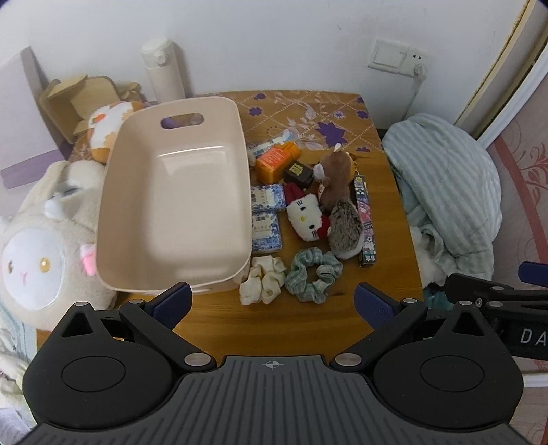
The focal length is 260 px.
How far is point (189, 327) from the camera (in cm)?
34.9
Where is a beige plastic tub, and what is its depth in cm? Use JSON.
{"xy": [175, 211], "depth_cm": 41.8}
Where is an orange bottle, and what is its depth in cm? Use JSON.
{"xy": [271, 164], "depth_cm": 40.2}
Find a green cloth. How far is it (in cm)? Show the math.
Pixel: (329, 269)
Opposite edges: (298, 298), (324, 254)
Span in the image = √((324 − 298)² + (298 − 254)²) = 51 px
Real span ≈ 7.5 cm
Distance from the camera = focal length × real span / span in the image = 260 × 7.5 / 51 = 38.2 cm
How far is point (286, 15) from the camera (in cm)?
37.8
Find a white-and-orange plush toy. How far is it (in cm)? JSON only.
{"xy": [105, 122], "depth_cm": 36.9}
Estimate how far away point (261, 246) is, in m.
0.381
